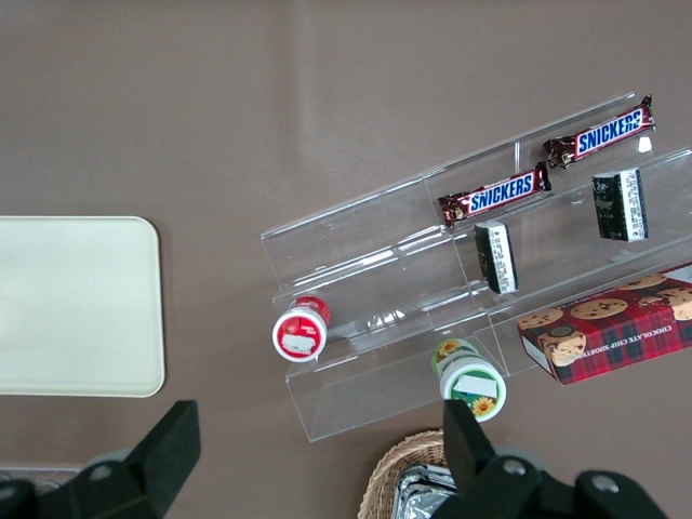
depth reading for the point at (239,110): 22 in
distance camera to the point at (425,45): 22 in
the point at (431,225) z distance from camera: 23 in
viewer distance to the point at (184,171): 23 in
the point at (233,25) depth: 22 in
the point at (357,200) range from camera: 22 in
